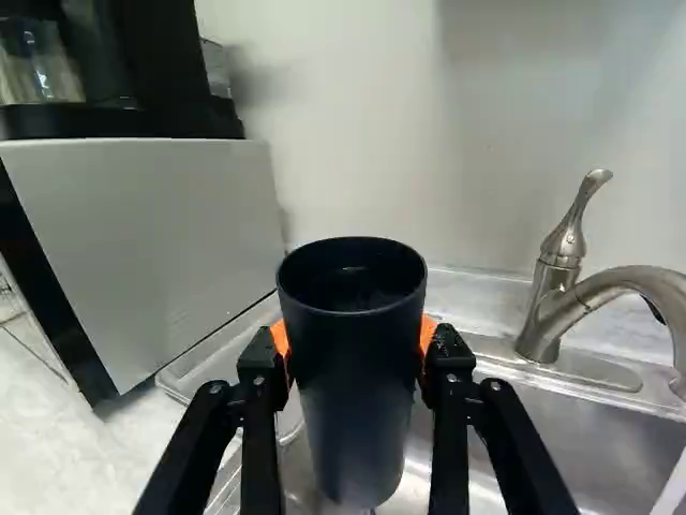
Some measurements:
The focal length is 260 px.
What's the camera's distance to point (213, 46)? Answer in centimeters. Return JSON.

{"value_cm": 41.6}

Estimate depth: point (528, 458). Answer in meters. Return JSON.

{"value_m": 0.089}

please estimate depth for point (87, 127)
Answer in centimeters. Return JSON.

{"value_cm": 27.5}

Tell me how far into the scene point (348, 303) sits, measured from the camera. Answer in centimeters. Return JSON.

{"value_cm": 14.9}

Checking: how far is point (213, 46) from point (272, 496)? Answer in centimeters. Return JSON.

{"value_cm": 58.7}

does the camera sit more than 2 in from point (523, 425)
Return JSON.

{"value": true}

